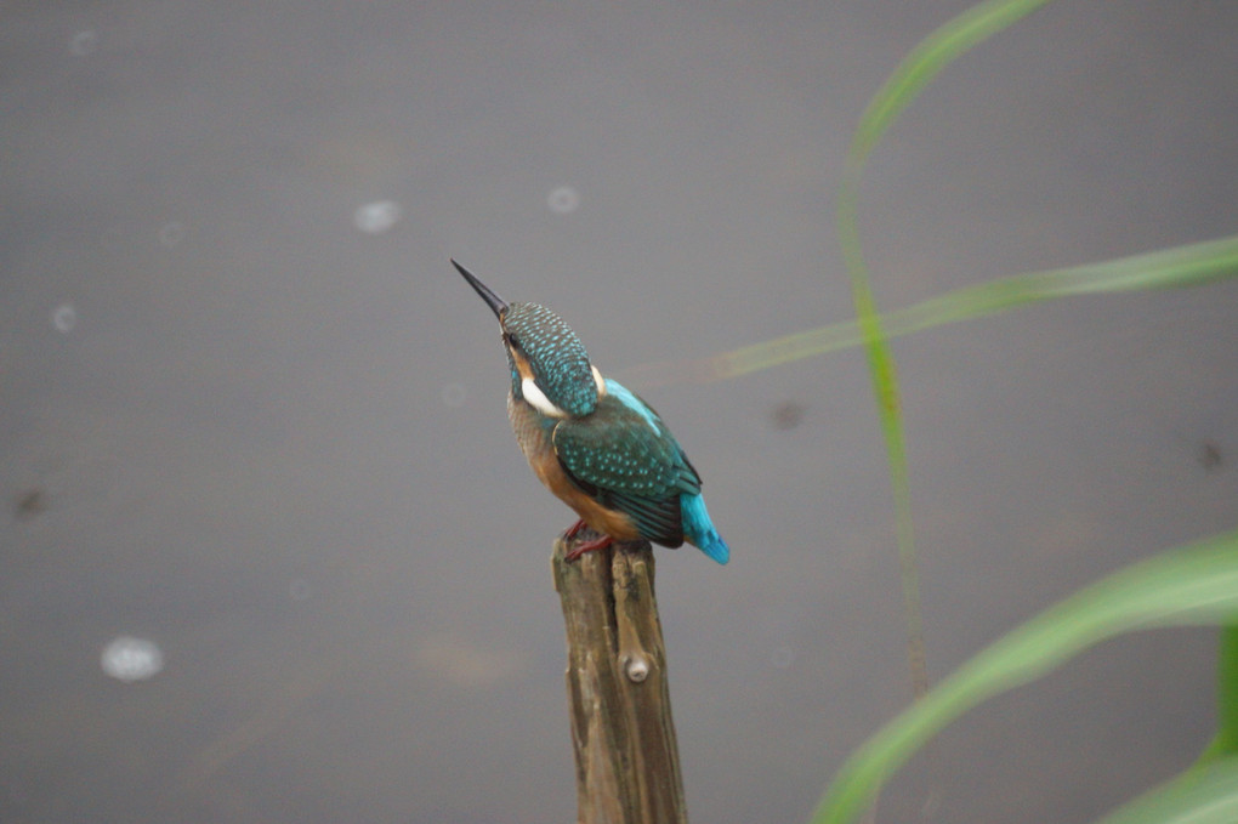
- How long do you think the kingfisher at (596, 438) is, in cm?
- It measures roughly 15.6 centimetres.
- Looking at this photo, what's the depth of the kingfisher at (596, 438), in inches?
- The kingfisher at (596, 438) sits about 24.5 inches away.
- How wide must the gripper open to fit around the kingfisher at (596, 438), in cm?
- It's about 5.0 centimetres across.
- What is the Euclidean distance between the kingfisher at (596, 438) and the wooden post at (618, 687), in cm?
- Roughly 9.6 centimetres in a straight line.
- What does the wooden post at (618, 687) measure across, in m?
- About 0.035 metres across.
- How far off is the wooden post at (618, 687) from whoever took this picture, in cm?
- The depth is 58.7 centimetres.
